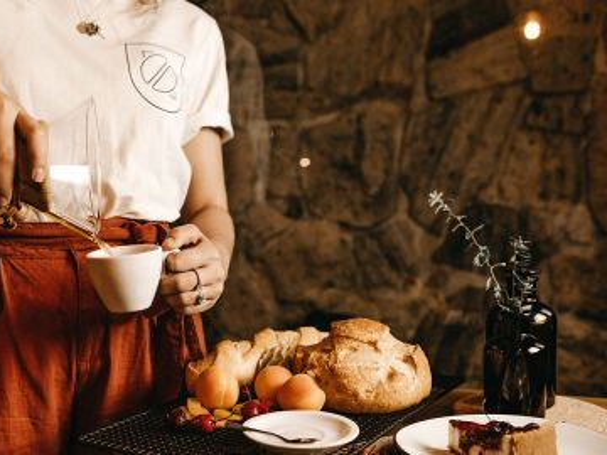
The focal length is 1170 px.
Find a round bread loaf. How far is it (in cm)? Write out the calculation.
Pixel: (366, 368)
Opposite edges: (295, 353), (430, 383)
Size in pixels = √((430 − 295)² + (383 − 353)²) = 138 px
Physical size ≈ 13.9 cm
Distance from the camera = focal length × physical size / size in pixels = 1170 × 13.9 / 138 = 117.8 cm
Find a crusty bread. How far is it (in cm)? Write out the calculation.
Pixel: (253, 354)
Opposite edges: (186, 374), (326, 332)
Size in pixels = √((326 − 186)² + (374 − 332)²) = 146 px
Physical size ≈ 15.6 cm
Distance from the camera = focal length × physical size / size in pixels = 1170 × 15.6 / 146 = 125.0 cm
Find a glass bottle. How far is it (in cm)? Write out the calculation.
Pixel: (542, 332)
Opposite edges: (530, 272), (555, 400)
Size in pixels = √((555 − 530)² + (400 − 272)²) = 130 px
Physical size ≈ 13.4 cm
Distance from the camera = focal length × physical size / size in pixels = 1170 × 13.4 / 130 = 120.6 cm
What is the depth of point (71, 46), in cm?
122.2
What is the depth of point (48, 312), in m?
1.171
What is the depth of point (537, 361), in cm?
117.3
